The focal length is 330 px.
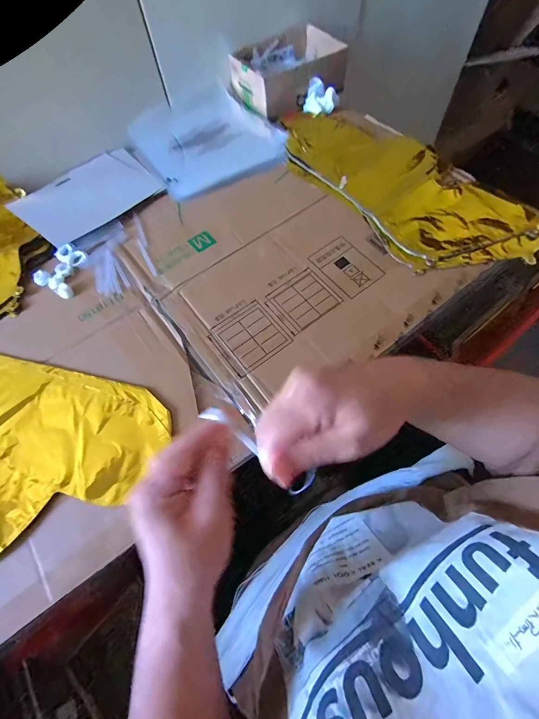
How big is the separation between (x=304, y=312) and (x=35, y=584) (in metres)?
0.40

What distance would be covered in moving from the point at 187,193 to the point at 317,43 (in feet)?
1.40

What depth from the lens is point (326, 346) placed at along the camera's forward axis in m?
0.41

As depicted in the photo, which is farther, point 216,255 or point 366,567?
point 216,255

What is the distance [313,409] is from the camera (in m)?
0.20

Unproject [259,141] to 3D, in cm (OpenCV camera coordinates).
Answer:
(-1.8, -39.3, 59.7)

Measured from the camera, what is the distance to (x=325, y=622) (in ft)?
0.81

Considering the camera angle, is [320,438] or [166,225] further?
[166,225]

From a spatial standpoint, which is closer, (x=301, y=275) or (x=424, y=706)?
(x=424, y=706)

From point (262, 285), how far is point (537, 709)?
423 mm

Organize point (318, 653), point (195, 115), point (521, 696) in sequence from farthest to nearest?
1. point (195, 115)
2. point (318, 653)
3. point (521, 696)

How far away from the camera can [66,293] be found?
1.512 ft

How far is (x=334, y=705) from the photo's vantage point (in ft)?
0.60

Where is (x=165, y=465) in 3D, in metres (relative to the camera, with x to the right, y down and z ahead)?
(-0.067, 0.069, 0.216)

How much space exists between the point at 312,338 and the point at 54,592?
0.37 m

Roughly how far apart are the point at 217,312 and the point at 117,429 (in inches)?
7.38

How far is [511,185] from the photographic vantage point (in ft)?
1.61

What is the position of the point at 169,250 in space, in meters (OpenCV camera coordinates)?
(-0.149, -0.162, 0.495)

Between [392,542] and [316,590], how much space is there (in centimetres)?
9.2

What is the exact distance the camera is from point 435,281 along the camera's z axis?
44.9 cm

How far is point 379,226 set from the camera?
0.49 meters

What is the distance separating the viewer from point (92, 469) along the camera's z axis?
1.170 feet

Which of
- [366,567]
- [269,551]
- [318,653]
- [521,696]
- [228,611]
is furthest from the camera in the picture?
[269,551]
